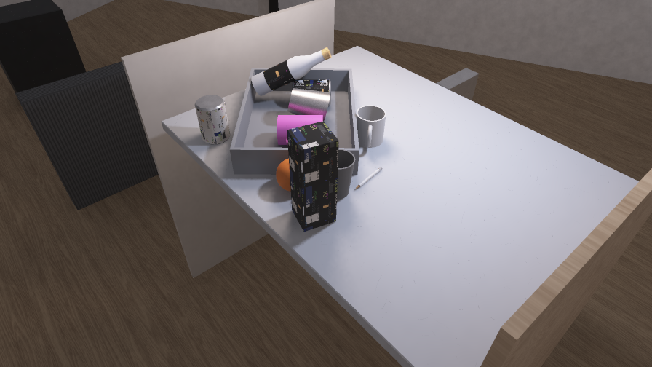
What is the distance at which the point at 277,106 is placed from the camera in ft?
4.221

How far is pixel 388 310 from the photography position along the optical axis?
0.788 meters

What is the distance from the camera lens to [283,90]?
4.435 feet

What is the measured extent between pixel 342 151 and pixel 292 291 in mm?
1026

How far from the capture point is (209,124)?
1104 millimetres

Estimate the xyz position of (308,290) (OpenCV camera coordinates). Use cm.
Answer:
(-7.2, 45.2, 184.6)

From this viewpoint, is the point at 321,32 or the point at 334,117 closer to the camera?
the point at 334,117

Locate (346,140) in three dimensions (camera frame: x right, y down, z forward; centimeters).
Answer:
(5.5, -11.3, 116.4)

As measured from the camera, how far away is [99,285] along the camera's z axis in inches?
73.21

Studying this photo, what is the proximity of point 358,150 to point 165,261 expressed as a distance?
1300mm

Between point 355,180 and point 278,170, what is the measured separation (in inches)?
7.46

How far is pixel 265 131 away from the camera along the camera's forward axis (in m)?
1.193

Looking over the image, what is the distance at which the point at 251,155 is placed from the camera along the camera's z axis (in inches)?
40.34

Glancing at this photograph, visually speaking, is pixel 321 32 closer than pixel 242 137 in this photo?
No

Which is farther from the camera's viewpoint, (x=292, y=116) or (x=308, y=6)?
(x=308, y=6)

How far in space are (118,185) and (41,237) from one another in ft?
1.353

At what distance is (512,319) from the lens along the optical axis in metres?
0.495
